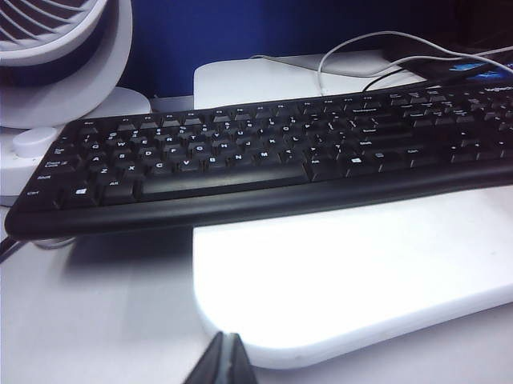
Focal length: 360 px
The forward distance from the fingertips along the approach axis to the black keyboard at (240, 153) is 186 mm.
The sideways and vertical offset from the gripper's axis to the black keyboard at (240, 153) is 9 mm to the left and 26 mm down.
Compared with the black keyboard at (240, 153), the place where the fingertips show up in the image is lower.
